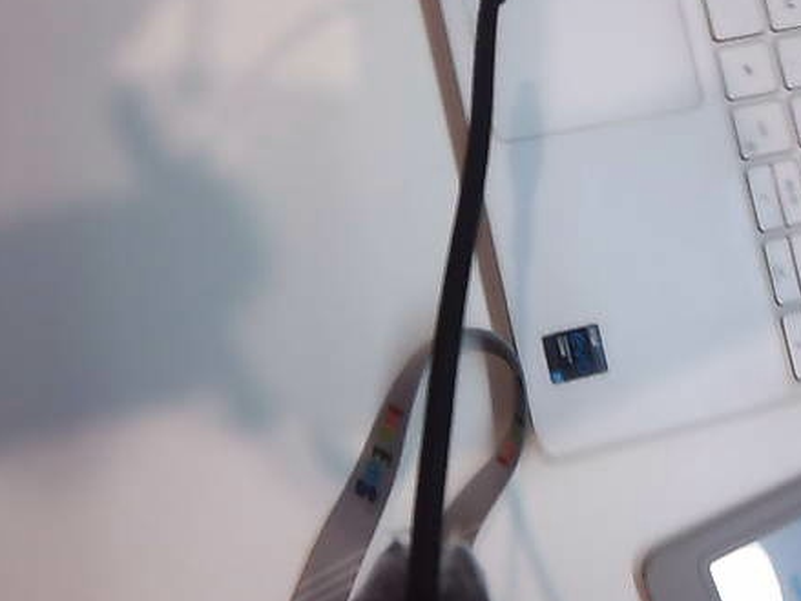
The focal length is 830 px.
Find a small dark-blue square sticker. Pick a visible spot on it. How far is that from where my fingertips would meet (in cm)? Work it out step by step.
Where the fingertips would meet: pixel (423, 558), depth ≈ 9.6 cm
Small dark-blue square sticker: pixel (575, 351), depth ≈ 24.6 cm
Ahead = object depth − fingertip depth = 24.6 − 9.6 = 15.0 cm
Right of the fingertips ≈ 3.1 cm
Down from the fingertips ≈ -0.3 cm
Total distance = √(ahead² + right² + down²) = √(15.0² + 3.1² + (-0.3)²) = 15.3 cm
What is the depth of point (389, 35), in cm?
25.2
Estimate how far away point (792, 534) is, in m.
0.255
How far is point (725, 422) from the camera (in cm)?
25.8
